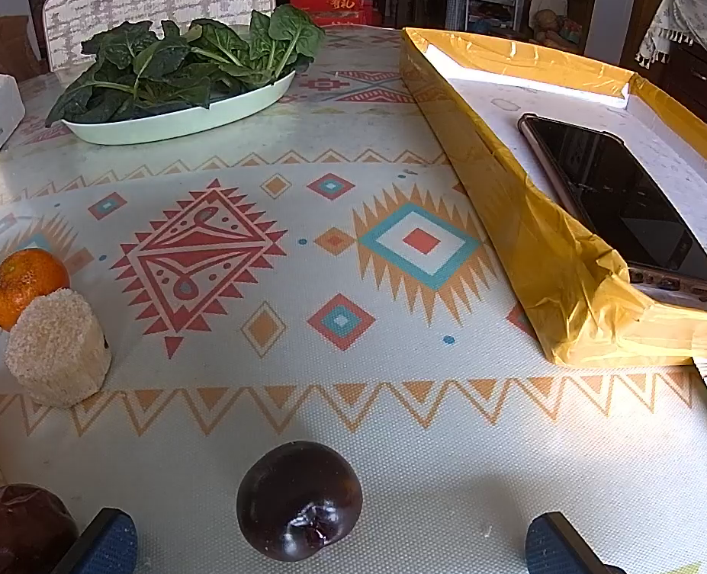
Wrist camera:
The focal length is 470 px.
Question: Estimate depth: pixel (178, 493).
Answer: 0.110 meters

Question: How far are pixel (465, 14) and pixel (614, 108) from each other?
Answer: 3.521 meters

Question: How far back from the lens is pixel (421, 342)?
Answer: 0.152 meters

